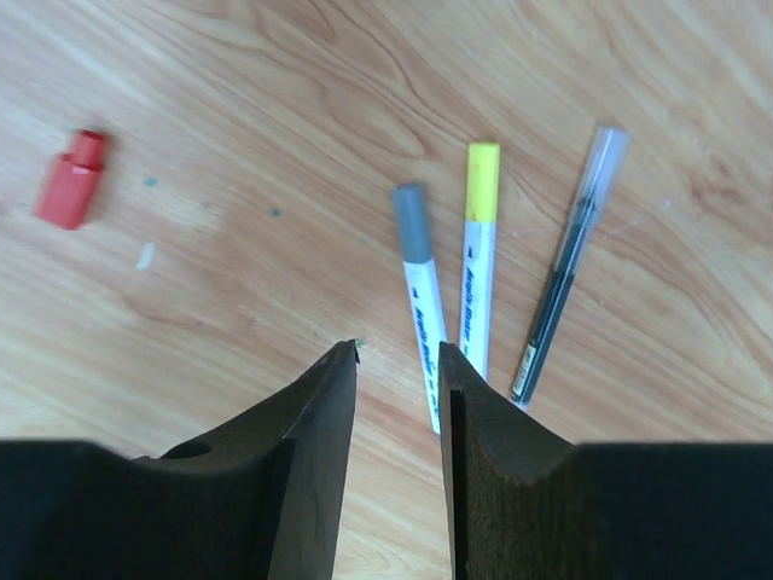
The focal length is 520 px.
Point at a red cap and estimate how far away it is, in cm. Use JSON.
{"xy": [74, 175], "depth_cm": 17.3}
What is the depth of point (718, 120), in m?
0.22
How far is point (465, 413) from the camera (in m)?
0.09
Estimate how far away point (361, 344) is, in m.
0.23
